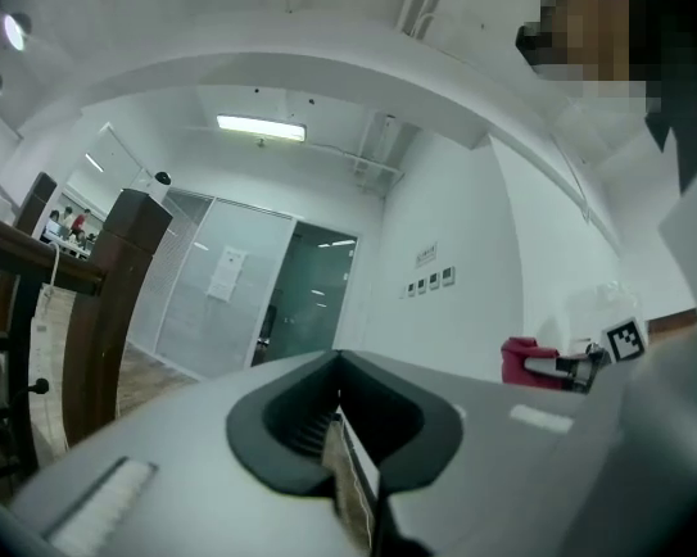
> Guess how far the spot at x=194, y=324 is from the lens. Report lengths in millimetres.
1760 mm.
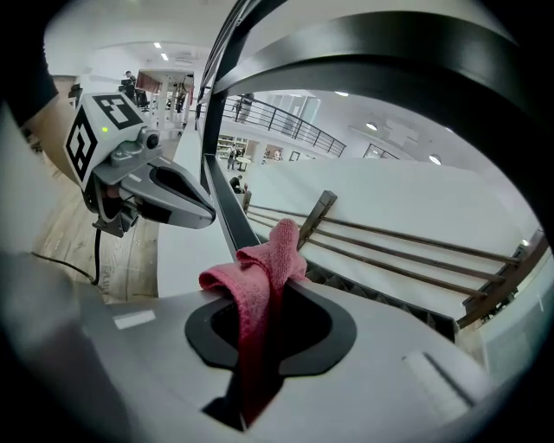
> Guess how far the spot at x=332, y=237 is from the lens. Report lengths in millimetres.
1408 mm.
